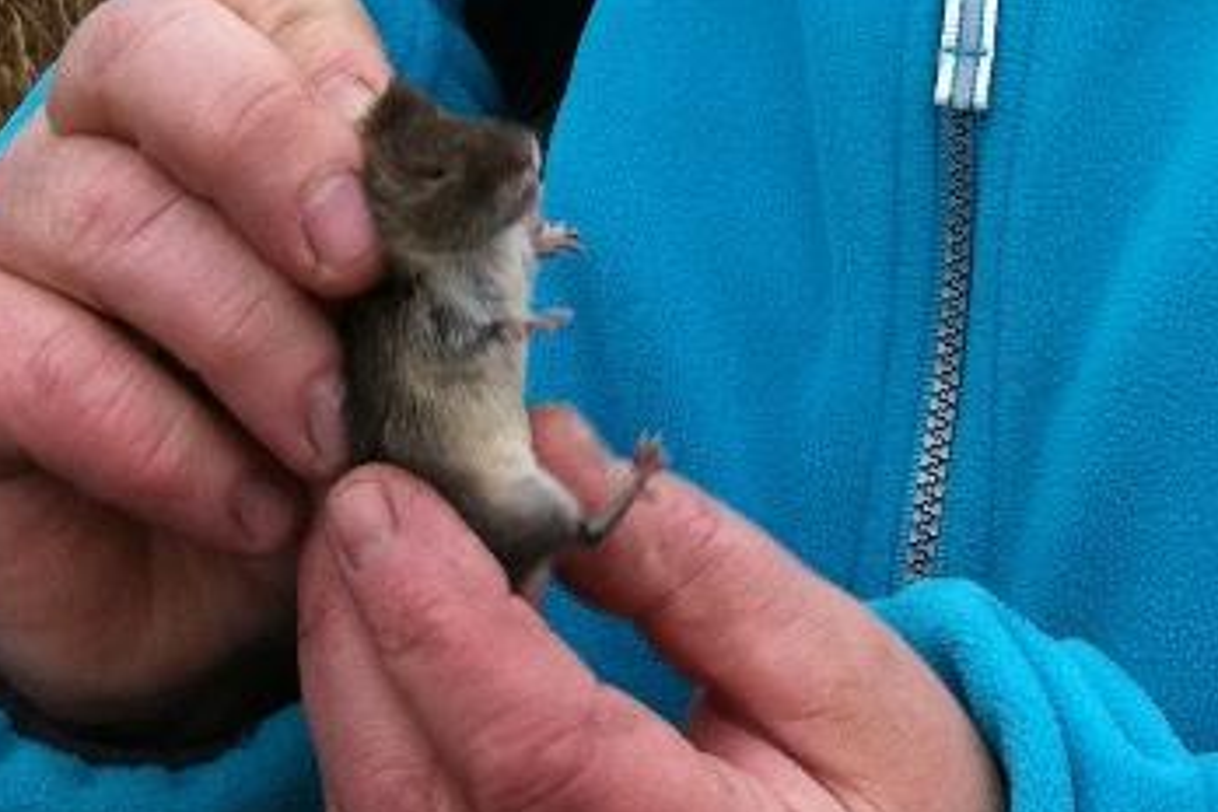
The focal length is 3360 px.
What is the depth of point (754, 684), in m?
0.465
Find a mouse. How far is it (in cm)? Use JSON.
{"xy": [463, 330], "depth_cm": 49.1}
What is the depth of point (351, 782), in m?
0.465
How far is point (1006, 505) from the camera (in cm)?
58.3
